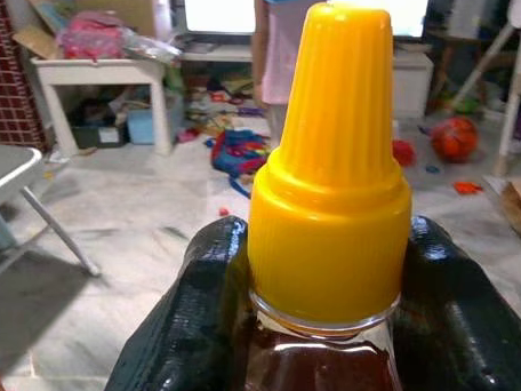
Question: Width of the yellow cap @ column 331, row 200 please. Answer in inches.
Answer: 0.8

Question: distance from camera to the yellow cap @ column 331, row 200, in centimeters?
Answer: 6.5

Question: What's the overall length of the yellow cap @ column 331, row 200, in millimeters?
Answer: 47

